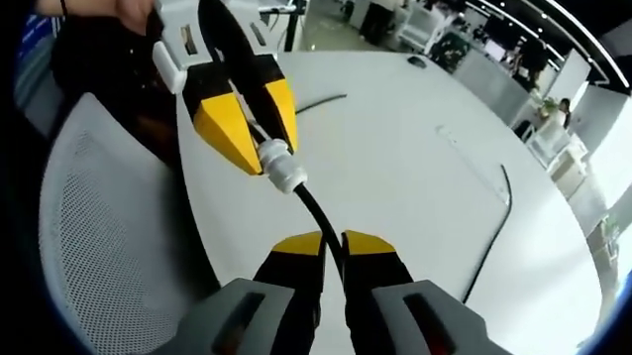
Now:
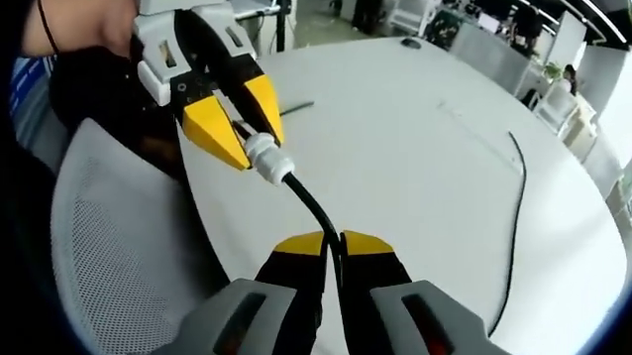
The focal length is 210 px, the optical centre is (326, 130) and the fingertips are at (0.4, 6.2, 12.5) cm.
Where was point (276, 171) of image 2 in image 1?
[290, 181]
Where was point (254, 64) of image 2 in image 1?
[275, 66]
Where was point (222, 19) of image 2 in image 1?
[247, 13]
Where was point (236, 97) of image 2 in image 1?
[253, 97]
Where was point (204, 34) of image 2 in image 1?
[228, 25]
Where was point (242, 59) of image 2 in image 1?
[264, 59]
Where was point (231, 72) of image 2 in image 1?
[252, 71]
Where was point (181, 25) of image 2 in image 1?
[205, 11]
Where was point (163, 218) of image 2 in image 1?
[153, 204]
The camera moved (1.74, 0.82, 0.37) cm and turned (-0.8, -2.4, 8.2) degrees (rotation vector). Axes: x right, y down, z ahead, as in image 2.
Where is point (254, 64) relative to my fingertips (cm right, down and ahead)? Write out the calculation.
Same point in image 1: (275, 66)
Lens distortion: too large to triangulate
Depth ~ 14.0 cm
Right of the camera ~ -5.2 cm
Down from the camera ~ -4.7 cm
Offset = (right, down, depth) - fingertips = (-5.2, -4.7, 14.0) - (0.4, 6.2, 12.5) = (-5.6, -10.9, 1.5) cm
If I closed now, would that point be between the fingertips? no
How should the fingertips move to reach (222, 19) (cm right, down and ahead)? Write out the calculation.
Same point in image 1: (247, 13)
Lens distortion: too large to triangulate
Depth ~ 14.0 cm
Right of the camera ~ -8.6 cm
Down from the camera ~ -9.2 cm
Offset = (right, down, depth) - fingertips = (-8.6, -9.2, 14.0) - (0.4, 6.2, 12.5) = (-9.0, -15.4, 1.5) cm
If I closed now, would that point be between the fingertips? no
